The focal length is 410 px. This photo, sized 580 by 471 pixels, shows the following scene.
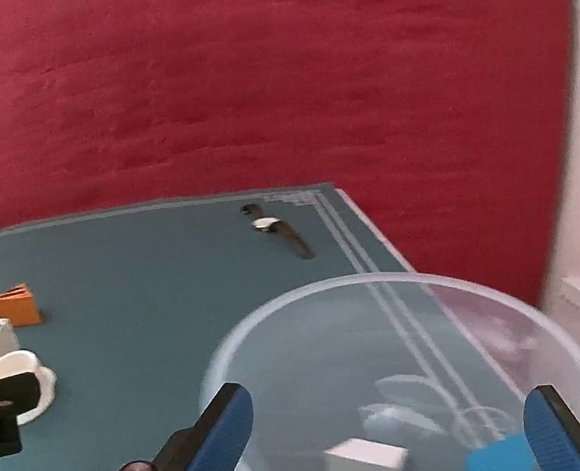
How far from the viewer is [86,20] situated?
0.557m

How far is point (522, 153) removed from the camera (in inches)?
28.09

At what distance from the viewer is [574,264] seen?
2.423 ft

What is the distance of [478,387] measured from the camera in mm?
228

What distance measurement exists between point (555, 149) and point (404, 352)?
0.706 meters

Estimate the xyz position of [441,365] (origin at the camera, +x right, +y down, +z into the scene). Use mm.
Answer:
(100, 88, 252)

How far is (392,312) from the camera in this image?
30.1cm

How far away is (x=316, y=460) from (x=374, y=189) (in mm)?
564

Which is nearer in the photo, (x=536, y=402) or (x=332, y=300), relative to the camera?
(x=536, y=402)

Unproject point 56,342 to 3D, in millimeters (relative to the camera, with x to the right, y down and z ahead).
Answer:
(-209, 83, 307)

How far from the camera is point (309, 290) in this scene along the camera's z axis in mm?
292

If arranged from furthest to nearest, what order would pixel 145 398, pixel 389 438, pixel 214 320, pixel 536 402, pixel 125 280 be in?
pixel 125 280 > pixel 214 320 > pixel 145 398 > pixel 389 438 > pixel 536 402

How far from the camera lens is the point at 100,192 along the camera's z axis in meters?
0.651

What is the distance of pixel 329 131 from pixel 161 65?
11.89 inches

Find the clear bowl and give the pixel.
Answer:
(253, 358)

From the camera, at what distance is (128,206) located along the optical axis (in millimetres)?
646

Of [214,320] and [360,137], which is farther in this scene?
[360,137]

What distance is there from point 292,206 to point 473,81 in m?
0.404
